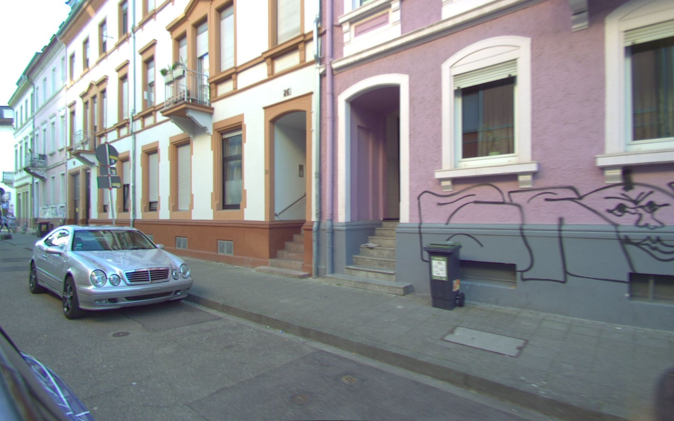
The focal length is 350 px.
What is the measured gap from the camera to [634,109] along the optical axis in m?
4.30

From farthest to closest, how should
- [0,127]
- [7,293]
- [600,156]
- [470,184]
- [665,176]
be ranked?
[0,127] → [7,293] → [470,184] → [600,156] → [665,176]

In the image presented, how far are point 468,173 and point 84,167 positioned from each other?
20345 mm

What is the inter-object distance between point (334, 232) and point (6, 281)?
815cm

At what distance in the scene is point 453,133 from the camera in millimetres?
5596

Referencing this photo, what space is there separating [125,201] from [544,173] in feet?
53.7

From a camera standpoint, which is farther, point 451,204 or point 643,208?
point 451,204

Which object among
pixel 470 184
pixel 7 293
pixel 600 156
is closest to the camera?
pixel 600 156

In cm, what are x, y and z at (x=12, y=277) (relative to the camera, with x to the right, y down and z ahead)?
(-830, 173, 910)

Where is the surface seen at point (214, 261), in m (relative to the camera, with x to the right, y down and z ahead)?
(-3.37, 1.45, 10.05)

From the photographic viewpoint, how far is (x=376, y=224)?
778 cm

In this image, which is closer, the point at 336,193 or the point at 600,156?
the point at 600,156

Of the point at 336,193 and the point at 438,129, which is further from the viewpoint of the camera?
the point at 336,193

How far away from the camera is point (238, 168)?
10.4m

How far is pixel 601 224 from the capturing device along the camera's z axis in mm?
4412

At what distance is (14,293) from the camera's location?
7108mm

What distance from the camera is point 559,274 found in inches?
182

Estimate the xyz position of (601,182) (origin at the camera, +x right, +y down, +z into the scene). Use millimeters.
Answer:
(3386, -322, 4398)

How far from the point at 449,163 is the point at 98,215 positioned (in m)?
17.6

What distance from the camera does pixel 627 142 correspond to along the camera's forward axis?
4236 millimetres

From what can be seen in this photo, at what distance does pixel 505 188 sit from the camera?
5136 millimetres

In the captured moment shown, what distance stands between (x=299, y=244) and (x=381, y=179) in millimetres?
2650

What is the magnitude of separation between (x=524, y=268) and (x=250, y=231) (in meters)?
6.31
